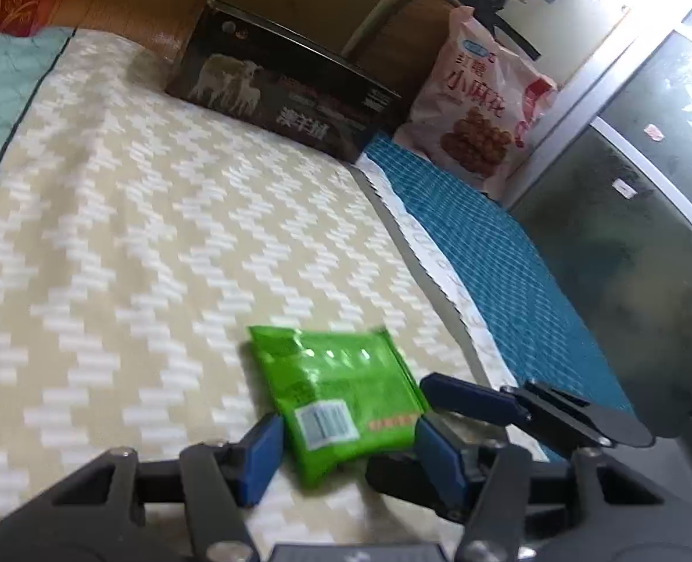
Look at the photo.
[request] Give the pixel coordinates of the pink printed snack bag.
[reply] (x=480, y=101)
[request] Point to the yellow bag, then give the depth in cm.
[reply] This image doesn't seem to have a yellow bag in it.
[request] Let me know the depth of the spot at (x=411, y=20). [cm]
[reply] The depth is 49.6 centimetres.
